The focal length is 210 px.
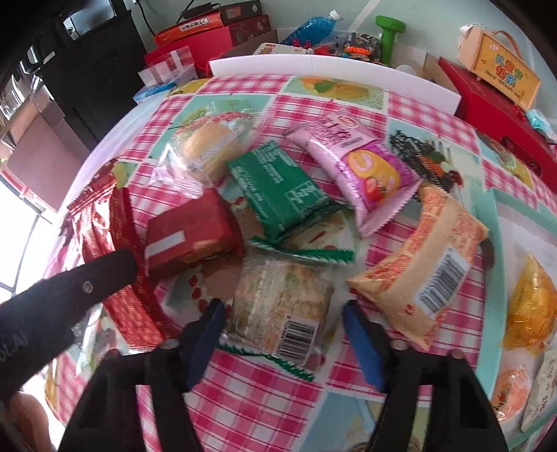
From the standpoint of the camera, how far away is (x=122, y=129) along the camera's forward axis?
255mm

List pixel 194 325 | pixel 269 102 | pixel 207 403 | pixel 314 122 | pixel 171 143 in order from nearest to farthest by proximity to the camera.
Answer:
pixel 194 325 → pixel 207 403 → pixel 171 143 → pixel 314 122 → pixel 269 102

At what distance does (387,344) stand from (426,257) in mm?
50

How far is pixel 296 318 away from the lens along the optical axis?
104 millimetres

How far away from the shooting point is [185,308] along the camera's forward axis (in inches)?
5.25

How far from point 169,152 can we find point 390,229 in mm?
170

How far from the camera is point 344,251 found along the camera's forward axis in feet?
0.445

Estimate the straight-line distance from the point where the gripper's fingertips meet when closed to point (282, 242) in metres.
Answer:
0.040

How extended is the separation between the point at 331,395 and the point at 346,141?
16.7cm

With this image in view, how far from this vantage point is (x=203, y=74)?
0.380m

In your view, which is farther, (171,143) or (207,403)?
(171,143)

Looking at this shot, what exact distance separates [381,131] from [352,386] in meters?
0.216

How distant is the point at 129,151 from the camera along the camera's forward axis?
0.212m

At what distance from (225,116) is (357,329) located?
0.528ft

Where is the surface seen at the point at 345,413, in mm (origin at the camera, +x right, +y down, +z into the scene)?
(39, 103, 97)

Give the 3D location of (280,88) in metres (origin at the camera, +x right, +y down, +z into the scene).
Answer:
(-0.002, -0.188, 0.207)

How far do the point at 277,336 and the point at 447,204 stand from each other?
0.125m

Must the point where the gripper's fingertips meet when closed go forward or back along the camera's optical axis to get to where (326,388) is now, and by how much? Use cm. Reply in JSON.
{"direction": "back", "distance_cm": 2.4}

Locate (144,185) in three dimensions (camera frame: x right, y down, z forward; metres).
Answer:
(-0.145, -0.063, 0.186)

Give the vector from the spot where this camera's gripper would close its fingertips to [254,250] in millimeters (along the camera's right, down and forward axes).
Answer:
(-20, -33, 12)

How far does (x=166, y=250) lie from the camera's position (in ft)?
0.406

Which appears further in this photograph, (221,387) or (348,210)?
(348,210)

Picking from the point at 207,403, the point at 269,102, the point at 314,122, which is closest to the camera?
the point at 207,403

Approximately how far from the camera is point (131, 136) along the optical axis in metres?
0.233

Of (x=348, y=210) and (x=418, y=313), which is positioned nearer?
(x=418, y=313)

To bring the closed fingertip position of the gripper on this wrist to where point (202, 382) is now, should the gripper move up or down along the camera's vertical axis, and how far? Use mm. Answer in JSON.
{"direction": "down", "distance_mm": 54}

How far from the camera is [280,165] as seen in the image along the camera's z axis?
14.0 centimetres
